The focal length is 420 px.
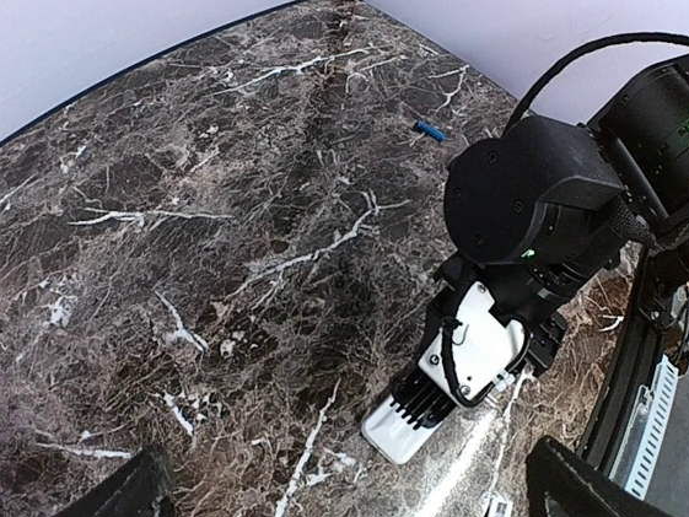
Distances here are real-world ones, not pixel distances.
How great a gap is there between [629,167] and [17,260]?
48.8cm

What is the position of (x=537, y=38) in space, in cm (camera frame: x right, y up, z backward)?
(34.0, 38.3, -61.7)

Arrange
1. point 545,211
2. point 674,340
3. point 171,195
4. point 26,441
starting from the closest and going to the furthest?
point 545,211
point 26,441
point 171,195
point 674,340

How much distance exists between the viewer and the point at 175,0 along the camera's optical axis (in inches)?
19.07

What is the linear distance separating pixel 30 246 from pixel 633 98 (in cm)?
49.1

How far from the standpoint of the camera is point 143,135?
0.43 m

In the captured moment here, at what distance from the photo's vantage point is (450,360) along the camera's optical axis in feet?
0.71

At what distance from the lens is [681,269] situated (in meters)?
0.45

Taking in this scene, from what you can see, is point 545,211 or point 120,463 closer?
point 545,211

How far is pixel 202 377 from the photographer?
0.32m

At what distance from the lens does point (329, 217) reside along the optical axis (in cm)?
43.2

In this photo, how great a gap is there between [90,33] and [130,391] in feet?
1.42

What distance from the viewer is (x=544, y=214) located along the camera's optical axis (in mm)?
161

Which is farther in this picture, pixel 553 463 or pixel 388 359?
pixel 388 359

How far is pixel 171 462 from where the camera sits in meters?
0.28

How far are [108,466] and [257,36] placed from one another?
1.928 ft

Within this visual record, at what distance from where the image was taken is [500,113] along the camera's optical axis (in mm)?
611

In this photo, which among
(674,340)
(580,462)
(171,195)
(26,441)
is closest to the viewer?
(580,462)

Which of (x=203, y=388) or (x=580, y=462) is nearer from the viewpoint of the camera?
(x=580, y=462)

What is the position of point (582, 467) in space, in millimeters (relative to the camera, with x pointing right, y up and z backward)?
(51, -45, -72)

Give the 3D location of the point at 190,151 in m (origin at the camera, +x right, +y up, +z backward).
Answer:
(-0.169, 0.117, -0.433)

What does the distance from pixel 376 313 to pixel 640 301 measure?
1.249 ft

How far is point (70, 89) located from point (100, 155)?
14.7cm
